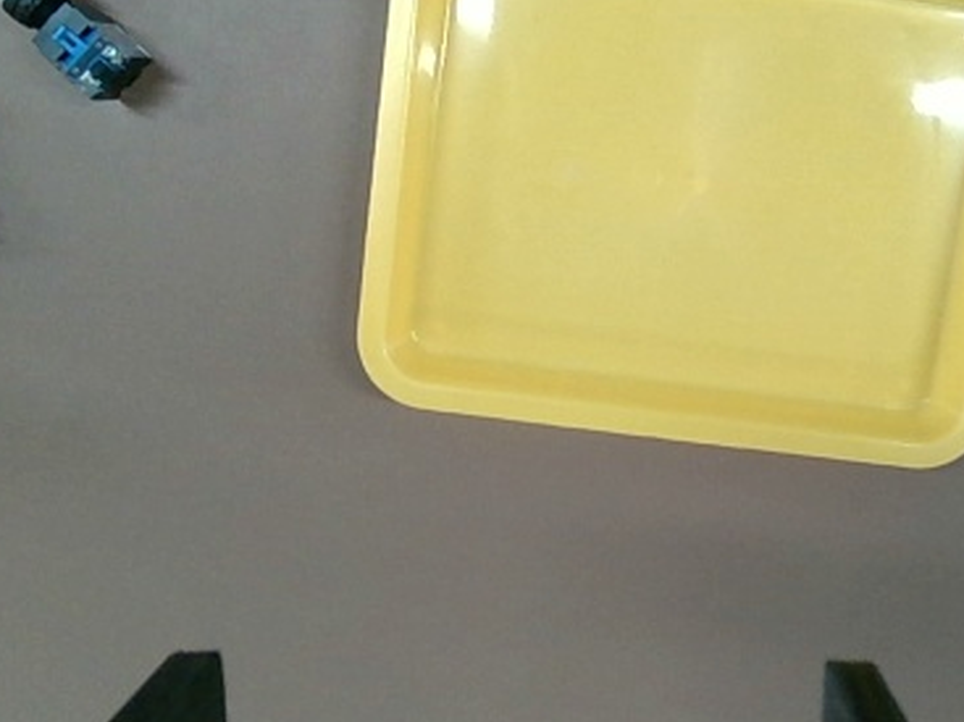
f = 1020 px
How far are the gripper fingertips from the yellow tray at column 707, row 169?
=> 406 mm
